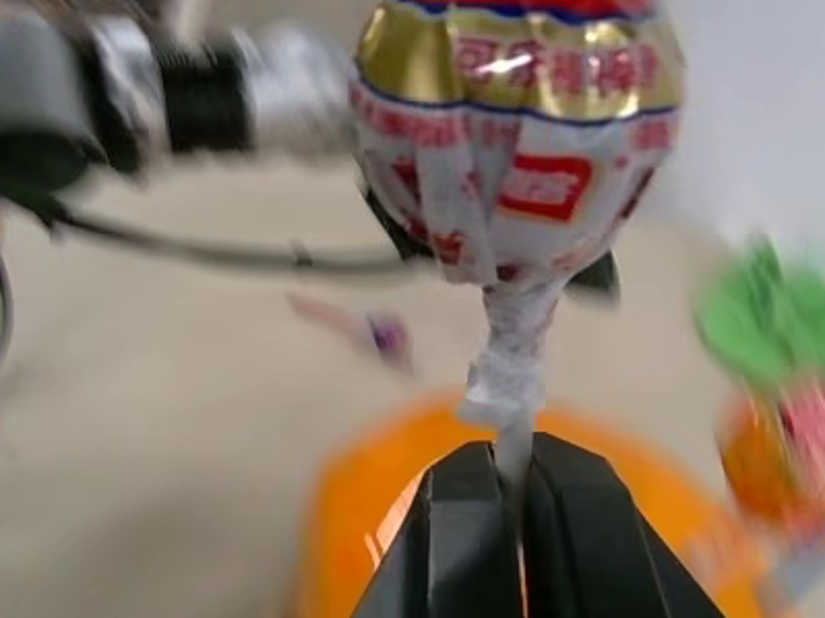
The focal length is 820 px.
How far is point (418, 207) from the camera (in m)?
0.091
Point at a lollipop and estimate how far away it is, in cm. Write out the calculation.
Pixel: (517, 79)
Edge pixels: (355, 110), (616, 230)
Size in pixels = sqrt((616 - 355)^2 + (230 - 110)^2) = 287 px
Actual size ≈ 3.2 cm
Distance from the camera = focal length * actual size / size in pixels = 820 * 3.2 / 287 = 9.1 cm
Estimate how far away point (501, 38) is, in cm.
8.6
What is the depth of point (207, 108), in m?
0.330
